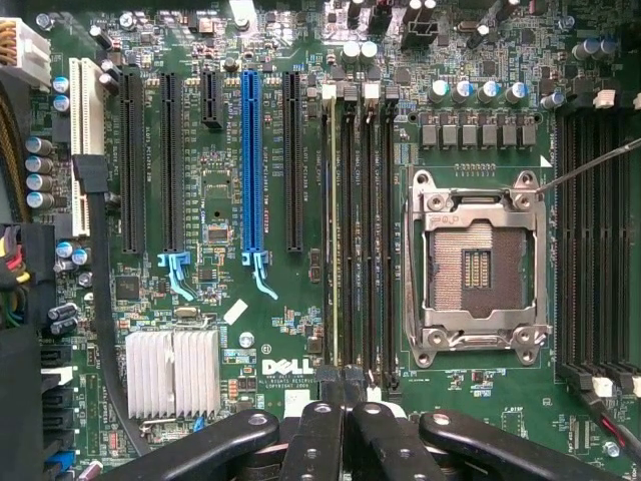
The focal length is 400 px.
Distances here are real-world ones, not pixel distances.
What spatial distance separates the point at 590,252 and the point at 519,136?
7.2 cm

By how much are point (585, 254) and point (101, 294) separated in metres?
0.249

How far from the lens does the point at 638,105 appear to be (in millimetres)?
192

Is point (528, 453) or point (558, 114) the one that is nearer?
point (528, 453)

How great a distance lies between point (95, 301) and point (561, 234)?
240 millimetres

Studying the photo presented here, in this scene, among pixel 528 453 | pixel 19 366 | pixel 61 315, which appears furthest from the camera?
pixel 61 315

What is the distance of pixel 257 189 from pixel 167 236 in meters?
0.051

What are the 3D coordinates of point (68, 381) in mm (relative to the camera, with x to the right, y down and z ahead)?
(-131, 71, 203)

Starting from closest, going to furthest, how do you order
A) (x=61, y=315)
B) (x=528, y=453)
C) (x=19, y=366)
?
(x=528, y=453) < (x=19, y=366) < (x=61, y=315)

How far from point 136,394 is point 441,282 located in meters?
0.163

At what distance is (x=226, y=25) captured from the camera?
202 millimetres

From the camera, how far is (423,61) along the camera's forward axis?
0.205 meters

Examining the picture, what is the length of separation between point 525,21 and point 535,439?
223 mm

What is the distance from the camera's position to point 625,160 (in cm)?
20.7

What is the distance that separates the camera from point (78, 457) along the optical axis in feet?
0.671

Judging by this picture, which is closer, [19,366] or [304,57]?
[19,366]

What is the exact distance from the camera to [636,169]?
0.688 ft

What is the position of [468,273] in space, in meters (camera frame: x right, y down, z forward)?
(0.078, 0.014, 0.205)

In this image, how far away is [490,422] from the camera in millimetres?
210

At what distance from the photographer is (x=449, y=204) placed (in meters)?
0.204

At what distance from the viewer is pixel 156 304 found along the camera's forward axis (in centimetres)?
20.4

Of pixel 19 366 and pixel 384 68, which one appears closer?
pixel 19 366

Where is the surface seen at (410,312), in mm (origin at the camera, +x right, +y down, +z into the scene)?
(47, 35, 205)
